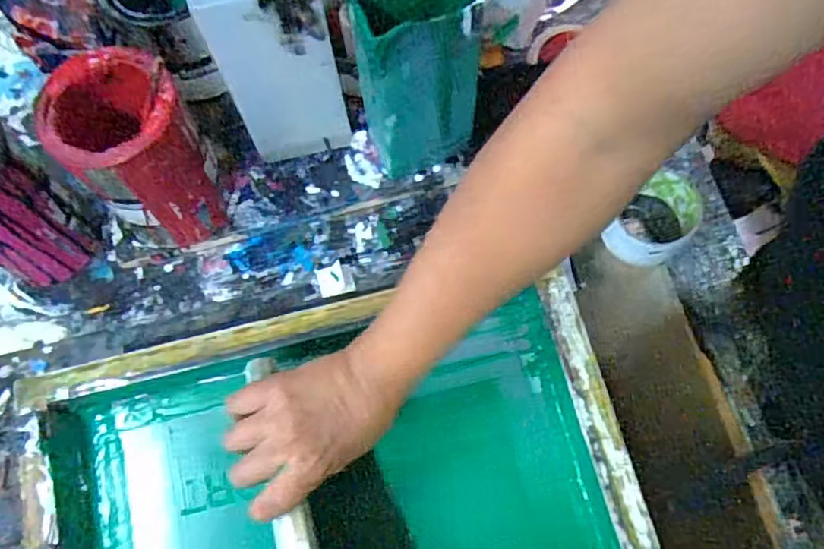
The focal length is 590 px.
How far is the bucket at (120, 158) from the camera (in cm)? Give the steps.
Edges: (85, 52), (184, 248)
True size ≈ 20.1 cm
Apparent size = √((184 - 85)² + (248 - 52)²) = 220 px
Depth = focal length × true size / apparent size = 590 × 20.1 / 220 = 53.9 cm
